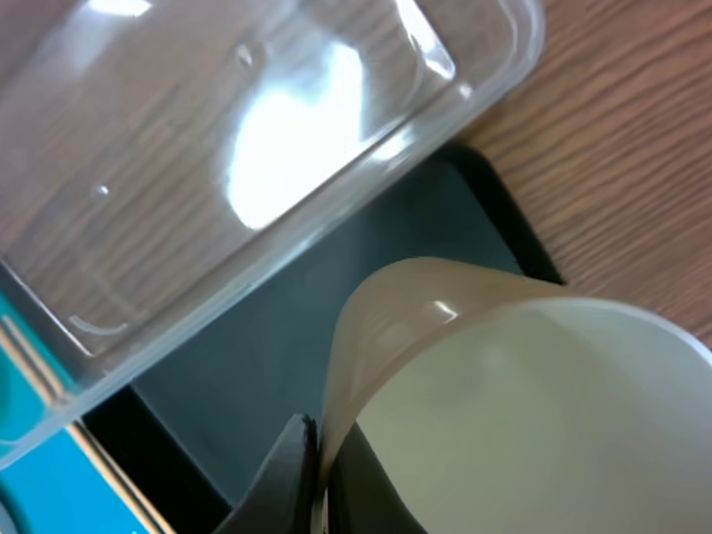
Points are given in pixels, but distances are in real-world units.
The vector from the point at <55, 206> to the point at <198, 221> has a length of 0.091 metres.
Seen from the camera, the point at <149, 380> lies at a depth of 0.307 metres.
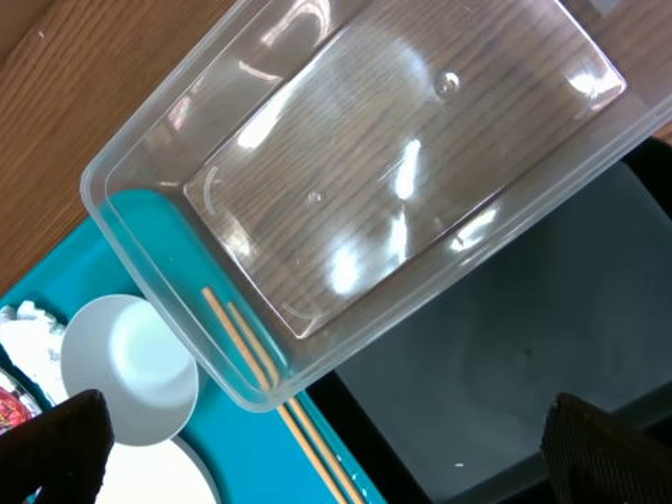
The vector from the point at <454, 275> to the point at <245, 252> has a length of 0.181 metres.
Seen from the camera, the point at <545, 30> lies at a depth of 0.295 metres.
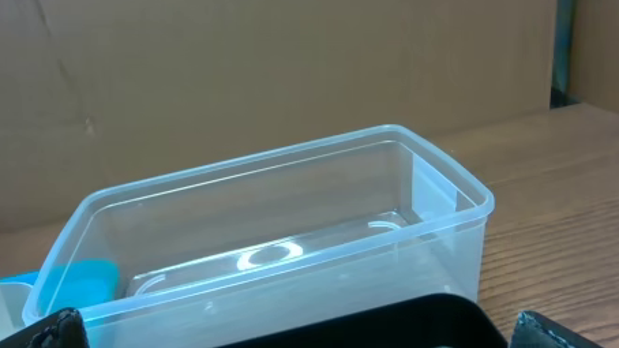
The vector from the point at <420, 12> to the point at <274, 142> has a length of 0.260 metres.
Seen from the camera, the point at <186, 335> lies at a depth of 0.286 metres.
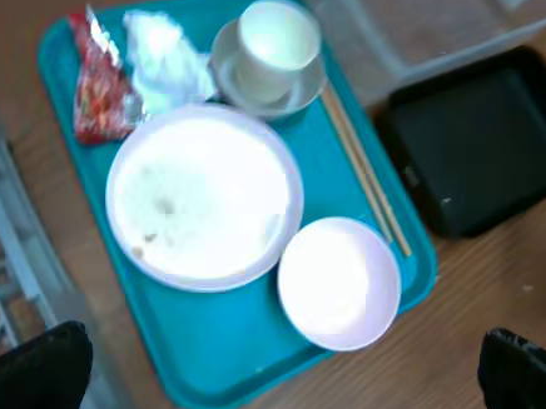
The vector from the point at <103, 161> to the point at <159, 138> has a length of 0.058 metres.
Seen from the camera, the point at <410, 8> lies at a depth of 0.551 metres.
